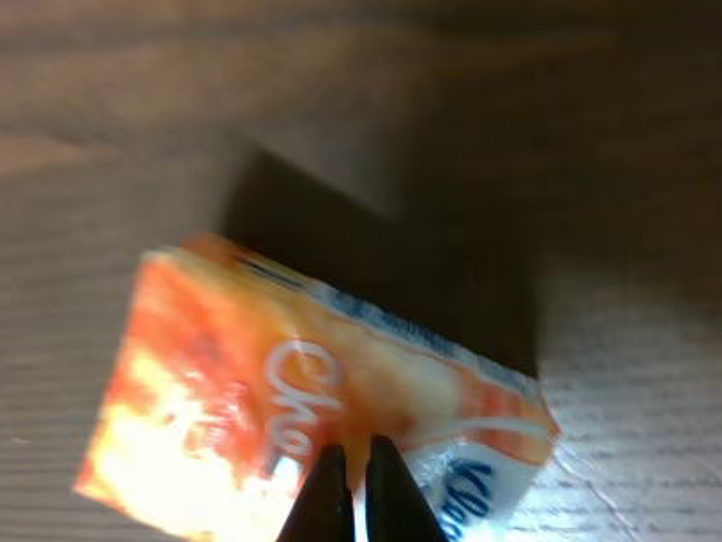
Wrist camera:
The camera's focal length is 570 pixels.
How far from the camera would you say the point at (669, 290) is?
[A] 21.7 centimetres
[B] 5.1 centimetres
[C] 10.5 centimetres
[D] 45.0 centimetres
C

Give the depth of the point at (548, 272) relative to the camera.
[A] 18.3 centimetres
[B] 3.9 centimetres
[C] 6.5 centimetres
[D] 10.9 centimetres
D

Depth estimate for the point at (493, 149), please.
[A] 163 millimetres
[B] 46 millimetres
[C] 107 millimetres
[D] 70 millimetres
C

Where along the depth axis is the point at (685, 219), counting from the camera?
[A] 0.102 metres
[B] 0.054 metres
A

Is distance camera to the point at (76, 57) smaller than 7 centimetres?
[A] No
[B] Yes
A

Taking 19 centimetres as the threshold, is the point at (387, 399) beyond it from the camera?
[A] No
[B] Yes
A

